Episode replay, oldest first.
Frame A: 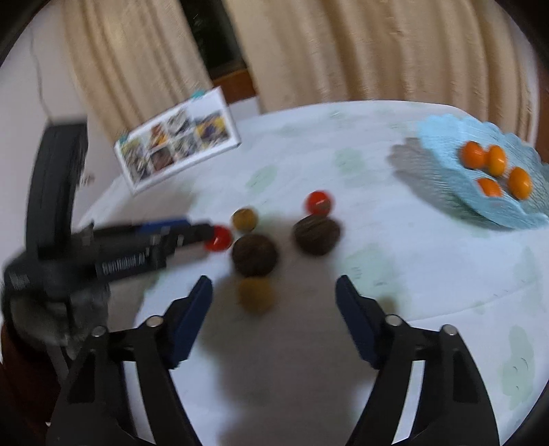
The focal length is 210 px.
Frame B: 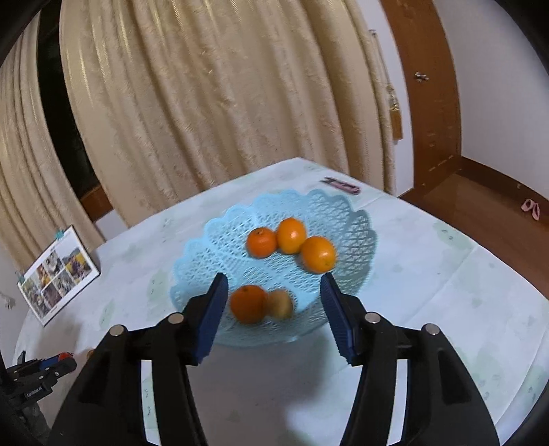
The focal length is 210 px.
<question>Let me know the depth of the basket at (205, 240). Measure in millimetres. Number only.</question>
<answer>265</answer>
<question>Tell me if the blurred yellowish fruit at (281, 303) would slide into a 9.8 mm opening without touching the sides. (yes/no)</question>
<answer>No.</answer>
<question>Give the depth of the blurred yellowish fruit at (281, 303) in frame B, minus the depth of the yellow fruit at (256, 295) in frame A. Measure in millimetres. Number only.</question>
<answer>32</answer>
